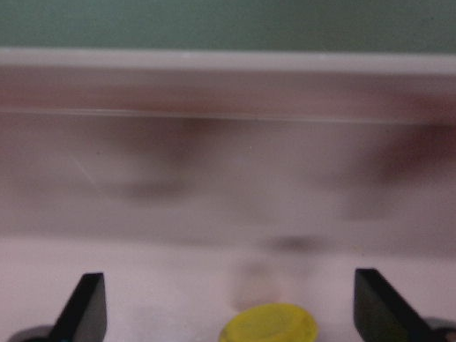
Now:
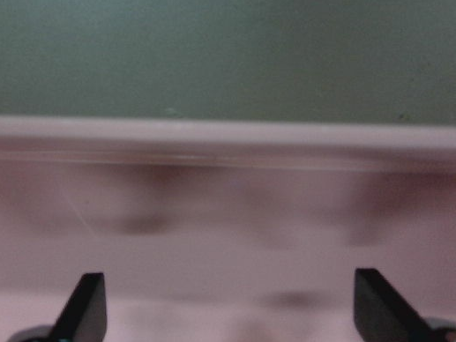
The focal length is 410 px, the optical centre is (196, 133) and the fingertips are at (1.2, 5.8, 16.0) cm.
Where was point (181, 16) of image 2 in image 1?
out of view
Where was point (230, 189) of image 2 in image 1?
[234, 144]
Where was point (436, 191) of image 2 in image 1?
[442, 147]
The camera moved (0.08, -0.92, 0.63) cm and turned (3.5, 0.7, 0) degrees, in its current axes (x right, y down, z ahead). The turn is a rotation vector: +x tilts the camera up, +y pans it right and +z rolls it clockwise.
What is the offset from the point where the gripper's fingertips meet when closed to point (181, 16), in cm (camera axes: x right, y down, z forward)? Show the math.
Same point in image 1: out of view, so can't triangulate
Depth by eye ≈ 18.3 cm
Right of the camera = (x − centre x) × depth ÷ focal length = (181 − 196) × 18.3 ÷ 410 = -0.7 cm
Down from the camera = (y − centre y) × depth ÷ focal length = (16 − 133) × 18.3 ÷ 410 = -5.2 cm
Offset = (right, down, depth) − fingertips = (-0.7, -5.2, 18.3) − (1.2, 5.8, 16.0) = (-1.9, -11.0, 2.3) cm
Between the fingers? no
